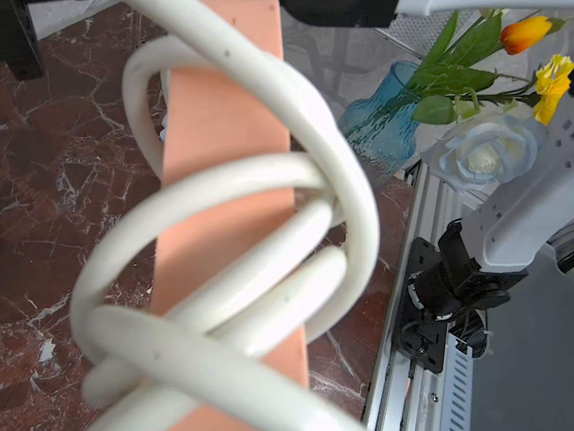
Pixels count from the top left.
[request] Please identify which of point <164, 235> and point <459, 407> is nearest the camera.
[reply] point <164, 235>
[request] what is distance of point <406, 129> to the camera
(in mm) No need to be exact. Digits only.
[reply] 547
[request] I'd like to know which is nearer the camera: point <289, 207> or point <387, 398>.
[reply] point <289, 207>
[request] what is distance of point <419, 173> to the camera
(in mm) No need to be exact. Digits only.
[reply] 748
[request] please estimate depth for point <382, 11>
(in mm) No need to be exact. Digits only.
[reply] 181
